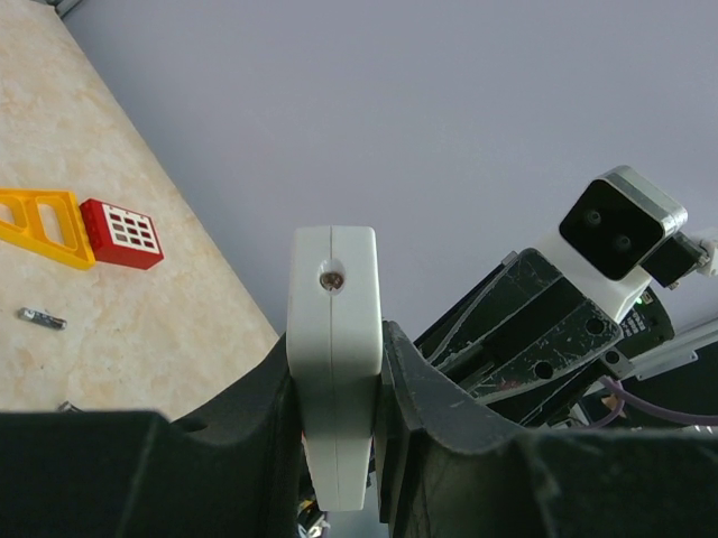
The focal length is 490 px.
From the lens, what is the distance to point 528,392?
0.227 meters

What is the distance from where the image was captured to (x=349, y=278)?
106 millimetres

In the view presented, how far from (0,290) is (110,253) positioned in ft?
0.454

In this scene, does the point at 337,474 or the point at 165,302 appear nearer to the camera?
the point at 337,474

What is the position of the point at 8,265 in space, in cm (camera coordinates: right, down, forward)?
(-33.2, -0.4, 44.5)

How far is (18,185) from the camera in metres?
0.502

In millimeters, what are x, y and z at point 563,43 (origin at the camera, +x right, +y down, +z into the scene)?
(306, -338, 727)

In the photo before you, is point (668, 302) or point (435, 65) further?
point (668, 302)

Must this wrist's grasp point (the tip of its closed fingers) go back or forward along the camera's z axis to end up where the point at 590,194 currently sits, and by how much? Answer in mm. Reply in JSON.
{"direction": "forward", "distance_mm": 87}

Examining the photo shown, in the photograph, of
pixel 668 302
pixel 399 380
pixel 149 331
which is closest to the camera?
pixel 399 380

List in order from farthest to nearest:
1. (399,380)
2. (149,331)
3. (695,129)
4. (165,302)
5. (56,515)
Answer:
(695,129) > (165,302) > (149,331) > (399,380) > (56,515)

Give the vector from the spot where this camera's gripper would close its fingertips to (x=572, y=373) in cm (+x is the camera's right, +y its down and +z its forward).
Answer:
(10.4, 3.0, 7.9)

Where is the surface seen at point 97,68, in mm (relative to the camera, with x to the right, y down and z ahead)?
(-449, -343, 810)

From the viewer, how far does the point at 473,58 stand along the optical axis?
74.7 cm

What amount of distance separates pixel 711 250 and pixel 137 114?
854 millimetres

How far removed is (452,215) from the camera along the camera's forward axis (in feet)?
2.700

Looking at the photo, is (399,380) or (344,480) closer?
(399,380)

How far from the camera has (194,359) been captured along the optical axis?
62.4cm

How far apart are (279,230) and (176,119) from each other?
0.259 meters

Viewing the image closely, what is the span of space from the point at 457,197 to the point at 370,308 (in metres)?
0.740

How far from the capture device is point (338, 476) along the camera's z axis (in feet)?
0.478

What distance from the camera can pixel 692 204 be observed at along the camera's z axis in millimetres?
772

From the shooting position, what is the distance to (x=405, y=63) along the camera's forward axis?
76.0 centimetres

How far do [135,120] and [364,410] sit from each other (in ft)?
2.833

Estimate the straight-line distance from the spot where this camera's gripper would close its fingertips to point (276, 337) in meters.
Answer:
0.729

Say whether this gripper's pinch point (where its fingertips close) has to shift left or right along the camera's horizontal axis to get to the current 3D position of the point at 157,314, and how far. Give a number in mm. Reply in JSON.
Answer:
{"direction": "left", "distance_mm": 249}

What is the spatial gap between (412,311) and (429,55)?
42.7 centimetres
